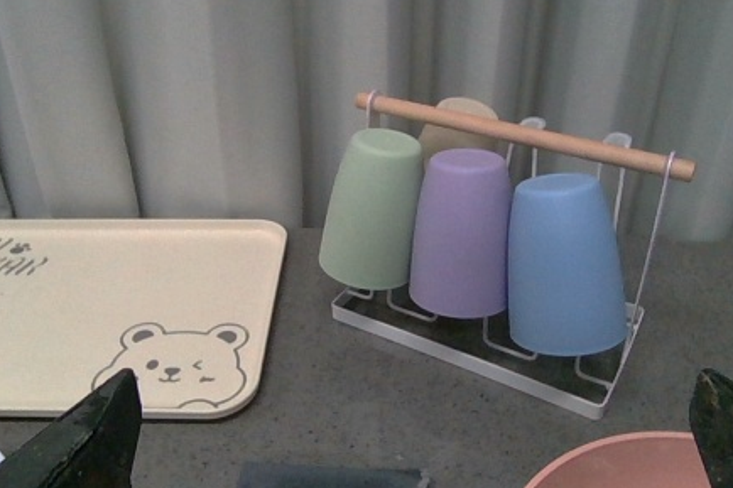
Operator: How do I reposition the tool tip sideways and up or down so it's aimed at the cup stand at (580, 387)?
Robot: right: 16.2cm; down: 27.2cm
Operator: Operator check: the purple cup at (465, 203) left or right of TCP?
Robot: right
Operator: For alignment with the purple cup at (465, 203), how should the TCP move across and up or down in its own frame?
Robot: right: 7.0cm; down: 13.8cm
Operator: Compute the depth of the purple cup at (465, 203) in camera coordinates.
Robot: 45.3cm
